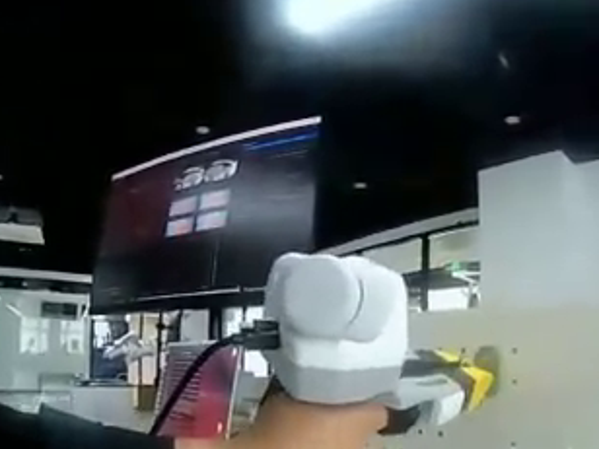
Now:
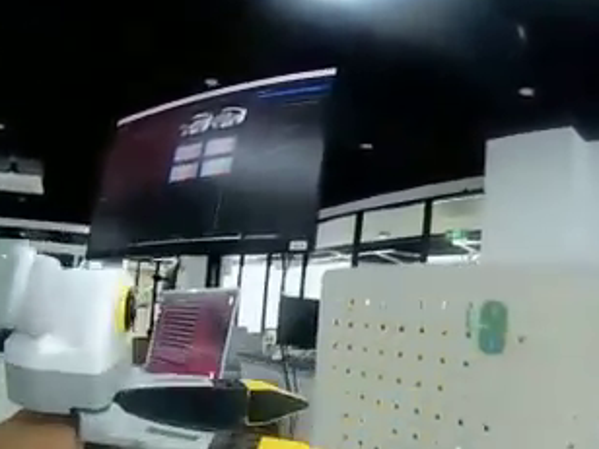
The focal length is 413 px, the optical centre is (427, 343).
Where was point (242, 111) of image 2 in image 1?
[233, 164]
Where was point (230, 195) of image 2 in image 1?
[226, 248]
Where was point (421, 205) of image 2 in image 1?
[417, 240]
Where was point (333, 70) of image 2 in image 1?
[318, 119]
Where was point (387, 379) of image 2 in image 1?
hidden
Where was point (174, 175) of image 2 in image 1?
[170, 230]
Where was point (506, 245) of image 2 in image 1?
[505, 276]
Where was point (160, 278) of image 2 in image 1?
[164, 327]
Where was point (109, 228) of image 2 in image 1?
[111, 283]
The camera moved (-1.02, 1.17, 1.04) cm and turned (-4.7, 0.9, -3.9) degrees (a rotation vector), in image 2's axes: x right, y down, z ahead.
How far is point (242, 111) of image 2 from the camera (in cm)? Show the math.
Match in image 1: (233, 164)
Lens distortion: too large to triangulate
Depth ≈ 63.7 cm
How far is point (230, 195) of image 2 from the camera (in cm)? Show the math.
Match in image 1: (226, 248)
Lens distortion: too large to triangulate
Depth ≈ 64.0 cm
